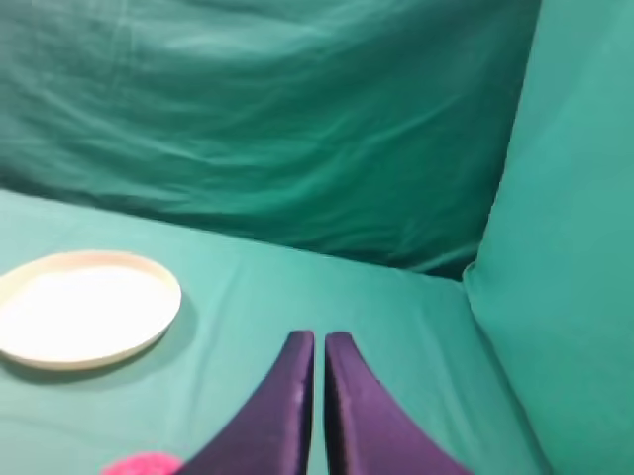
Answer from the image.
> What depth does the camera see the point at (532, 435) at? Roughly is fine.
48 cm
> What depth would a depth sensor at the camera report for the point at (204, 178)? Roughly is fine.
67 cm
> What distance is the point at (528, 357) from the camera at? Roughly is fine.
49 cm
